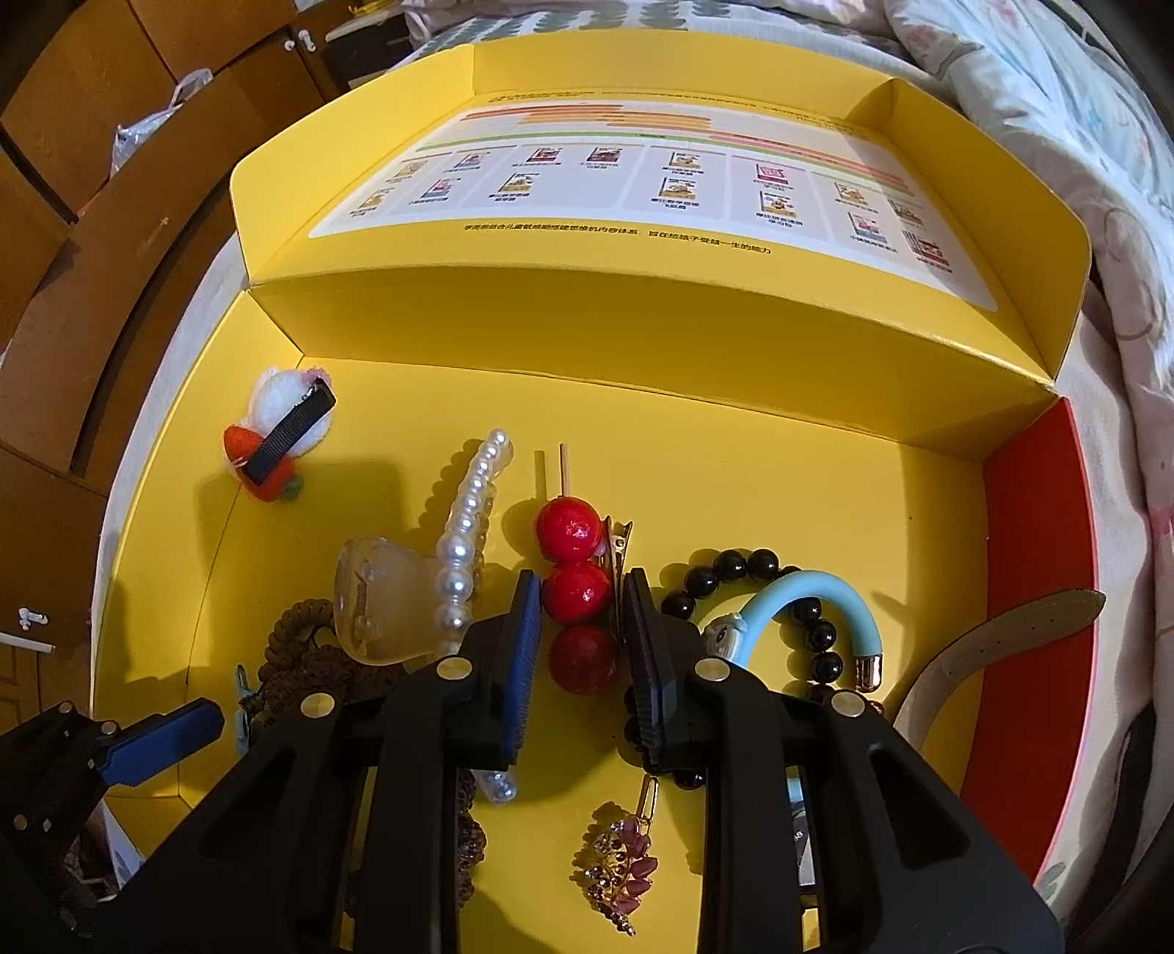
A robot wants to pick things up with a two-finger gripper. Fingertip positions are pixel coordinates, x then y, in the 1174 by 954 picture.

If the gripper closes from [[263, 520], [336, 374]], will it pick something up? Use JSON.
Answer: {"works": true}

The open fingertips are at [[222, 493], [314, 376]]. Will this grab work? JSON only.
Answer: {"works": false, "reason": "slips"}

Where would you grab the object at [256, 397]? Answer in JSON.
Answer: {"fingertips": [[247, 499], [352, 380]]}

